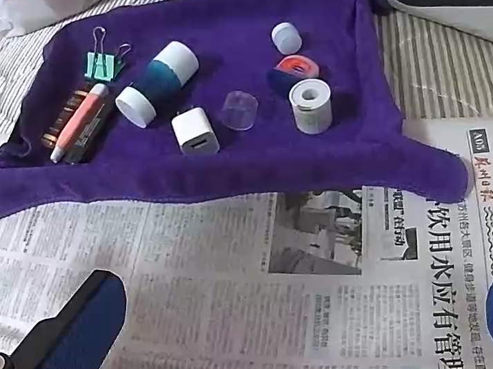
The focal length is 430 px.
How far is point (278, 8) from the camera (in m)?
0.403
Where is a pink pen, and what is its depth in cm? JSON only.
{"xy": [93, 100], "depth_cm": 36.2}
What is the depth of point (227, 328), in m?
0.246
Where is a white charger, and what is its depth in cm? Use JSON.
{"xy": [193, 128], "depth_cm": 30.7}
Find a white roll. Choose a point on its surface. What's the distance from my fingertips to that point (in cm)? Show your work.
Where the fingertips would meet: pixel (311, 270), depth ≈ 12.9 cm
White roll: pixel (312, 109), depth ≈ 30.0 cm
Ahead = object depth - fingertip depth = 30.0 - 12.9 = 17.1 cm
Right of the fingertips ≈ 0.2 cm
Down from the fingertips ≈ -6.8 cm
Distance = sqrt(ahead^2 + right^2 + down^2) = sqrt(17.1^2 + 0.2^2 + (-6.8)^2) = 18.4 cm
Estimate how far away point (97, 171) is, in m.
0.287
